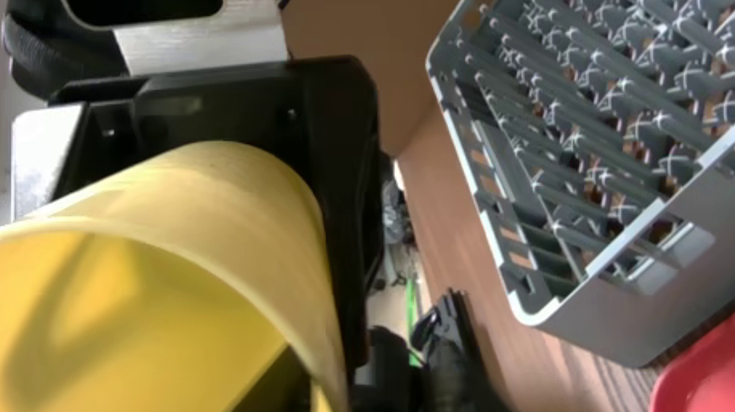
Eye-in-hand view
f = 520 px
Query: What's the distance from the claw tips to the yellow cup located at (x=79, y=340)? In mm, please. Leave out the unit.
Result: 61
